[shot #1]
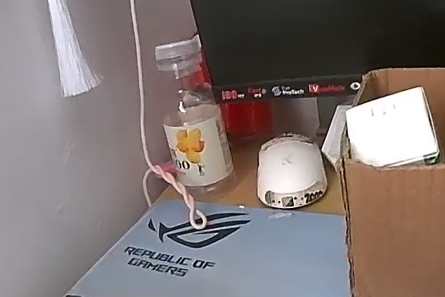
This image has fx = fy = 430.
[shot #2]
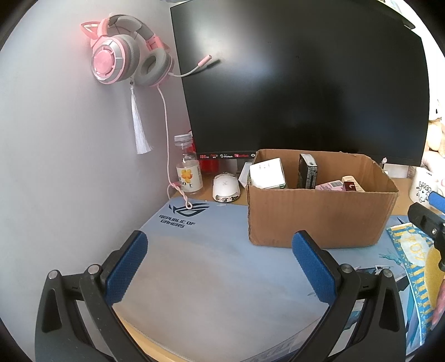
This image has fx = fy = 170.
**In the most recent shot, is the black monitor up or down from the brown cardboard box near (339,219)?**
Up

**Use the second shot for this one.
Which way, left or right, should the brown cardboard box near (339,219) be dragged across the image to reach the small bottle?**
Left

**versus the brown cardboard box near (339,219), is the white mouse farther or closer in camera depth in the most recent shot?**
Farther

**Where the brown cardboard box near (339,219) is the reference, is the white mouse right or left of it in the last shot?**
Left

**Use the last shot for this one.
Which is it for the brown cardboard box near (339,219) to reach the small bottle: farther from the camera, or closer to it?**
Farther

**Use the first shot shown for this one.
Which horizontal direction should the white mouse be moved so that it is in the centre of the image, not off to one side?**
Left

